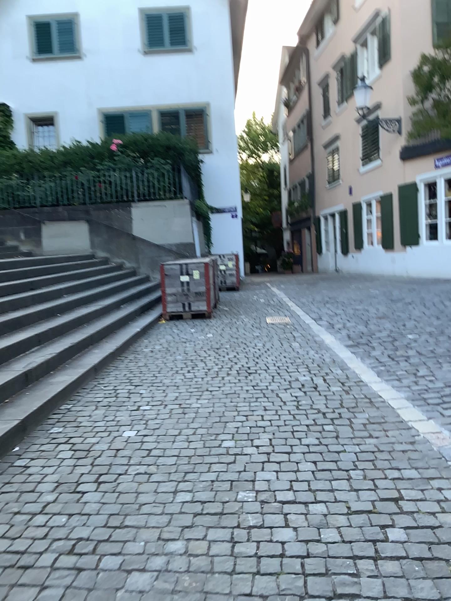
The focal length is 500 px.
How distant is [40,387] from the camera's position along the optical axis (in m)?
4.09

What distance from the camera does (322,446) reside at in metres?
3.07

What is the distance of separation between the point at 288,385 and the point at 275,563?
2467mm

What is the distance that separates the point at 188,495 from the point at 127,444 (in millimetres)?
831

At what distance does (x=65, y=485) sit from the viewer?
2682 millimetres

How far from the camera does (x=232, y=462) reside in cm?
290

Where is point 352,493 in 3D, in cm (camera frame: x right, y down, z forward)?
(64, 99, 248)

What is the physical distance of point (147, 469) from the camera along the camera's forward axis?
284 cm

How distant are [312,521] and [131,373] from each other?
298 centimetres

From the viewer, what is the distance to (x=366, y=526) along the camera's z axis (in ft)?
7.20

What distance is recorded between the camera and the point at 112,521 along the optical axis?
233 cm

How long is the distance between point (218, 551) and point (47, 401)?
233 cm

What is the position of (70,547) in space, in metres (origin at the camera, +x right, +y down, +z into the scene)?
(-0.66, 1.09, 2.15)

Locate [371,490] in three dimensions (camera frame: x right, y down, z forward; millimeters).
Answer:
(736, 989, 2498)

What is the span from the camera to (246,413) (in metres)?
3.74

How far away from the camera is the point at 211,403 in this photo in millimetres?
3990
